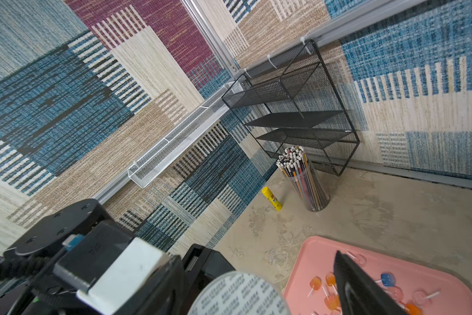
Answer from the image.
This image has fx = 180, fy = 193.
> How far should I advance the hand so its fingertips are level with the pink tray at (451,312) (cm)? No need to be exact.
10 cm
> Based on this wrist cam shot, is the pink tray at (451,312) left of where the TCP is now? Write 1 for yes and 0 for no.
0
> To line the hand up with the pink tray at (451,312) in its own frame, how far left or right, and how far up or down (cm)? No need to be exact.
30 cm to the right, 24 cm down
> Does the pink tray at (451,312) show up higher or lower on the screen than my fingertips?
lower
